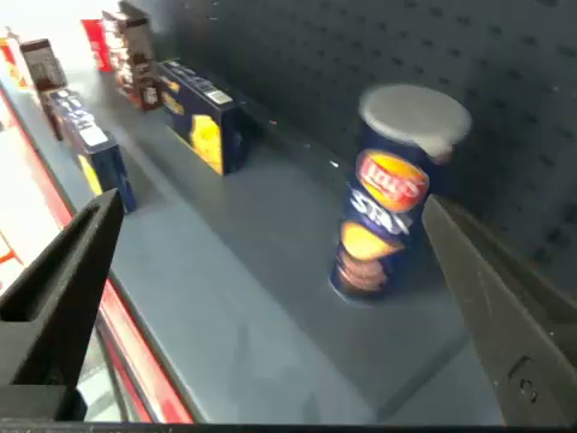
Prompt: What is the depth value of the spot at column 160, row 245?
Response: Roughly 0.447 m.

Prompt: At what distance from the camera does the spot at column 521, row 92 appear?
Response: I'd say 0.317 m.

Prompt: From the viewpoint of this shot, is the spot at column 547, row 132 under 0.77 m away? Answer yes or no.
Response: Yes.

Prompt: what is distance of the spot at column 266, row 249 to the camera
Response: Close to 0.454 m.

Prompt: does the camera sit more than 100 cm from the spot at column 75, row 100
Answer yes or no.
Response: No.

